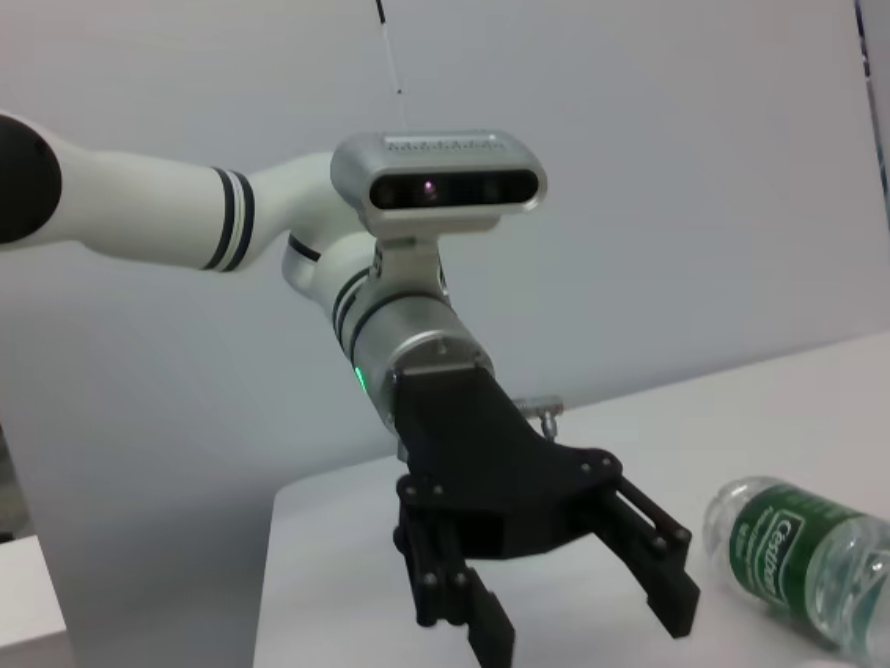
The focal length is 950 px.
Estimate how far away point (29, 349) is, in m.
0.861
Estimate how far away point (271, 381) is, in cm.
88.1
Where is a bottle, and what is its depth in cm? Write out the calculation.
Position in the image: (812, 557)
Opposite edges: (787, 615), (832, 502)
Size in pixels = √((832 − 787)² + (615 − 502)²) = 122 px
True size ≈ 5.7 cm
Distance from the camera = focal length × true size / size in pixels = 950 × 5.7 / 122 = 44.4 cm
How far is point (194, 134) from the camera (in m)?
0.845
